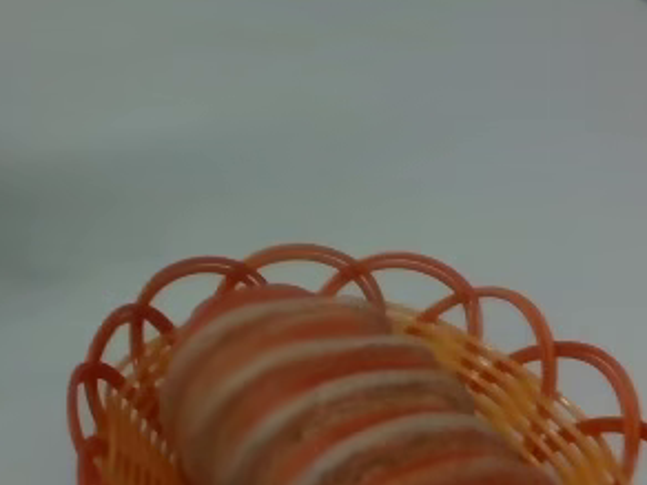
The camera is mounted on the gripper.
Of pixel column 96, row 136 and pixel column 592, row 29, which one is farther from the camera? Farther: pixel column 592, row 29
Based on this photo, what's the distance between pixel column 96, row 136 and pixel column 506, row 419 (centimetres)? I'd say 25 cm.
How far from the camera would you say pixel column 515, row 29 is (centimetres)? I'd estimate 62 cm.
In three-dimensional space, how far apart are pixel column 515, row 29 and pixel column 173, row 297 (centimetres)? Approximately 28 cm.
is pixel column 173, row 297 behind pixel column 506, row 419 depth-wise yes
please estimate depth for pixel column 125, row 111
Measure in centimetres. The depth is 53 cm.
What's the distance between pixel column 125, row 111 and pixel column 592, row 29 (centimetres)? The distance is about 22 cm.
